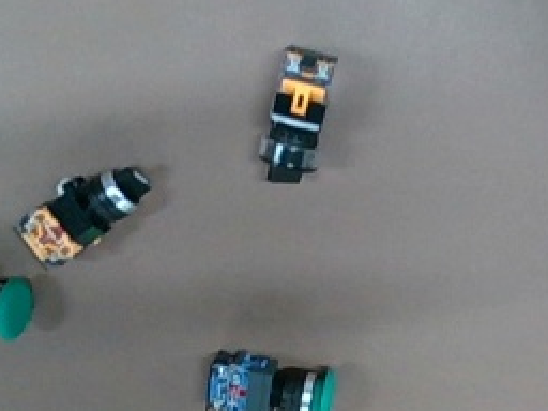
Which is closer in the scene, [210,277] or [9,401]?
[210,277]

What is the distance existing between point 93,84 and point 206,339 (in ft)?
0.553

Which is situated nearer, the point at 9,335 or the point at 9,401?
the point at 9,335

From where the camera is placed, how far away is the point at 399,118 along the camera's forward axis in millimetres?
498

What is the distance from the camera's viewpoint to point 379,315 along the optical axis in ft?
1.724

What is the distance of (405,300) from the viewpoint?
0.521m

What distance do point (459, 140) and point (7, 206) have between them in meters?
0.278

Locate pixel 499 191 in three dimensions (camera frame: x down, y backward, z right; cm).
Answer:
(-0.9, -49.9, 13.8)

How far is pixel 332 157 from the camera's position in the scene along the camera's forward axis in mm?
508

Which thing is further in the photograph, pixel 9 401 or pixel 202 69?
pixel 9 401

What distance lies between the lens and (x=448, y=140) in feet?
1.628

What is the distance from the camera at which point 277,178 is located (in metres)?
0.497

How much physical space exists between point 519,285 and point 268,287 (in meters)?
0.159

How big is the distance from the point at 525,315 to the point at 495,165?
0.327ft

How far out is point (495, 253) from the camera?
50.7cm

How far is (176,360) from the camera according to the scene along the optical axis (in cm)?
54.9

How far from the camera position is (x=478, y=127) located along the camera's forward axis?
1.615ft

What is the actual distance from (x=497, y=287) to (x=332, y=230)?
11.1 centimetres

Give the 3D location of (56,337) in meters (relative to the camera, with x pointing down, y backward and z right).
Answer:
(0.086, -0.556, -0.138)

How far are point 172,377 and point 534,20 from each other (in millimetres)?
318

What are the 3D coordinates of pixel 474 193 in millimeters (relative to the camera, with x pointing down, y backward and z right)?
(-8, -501, 123)
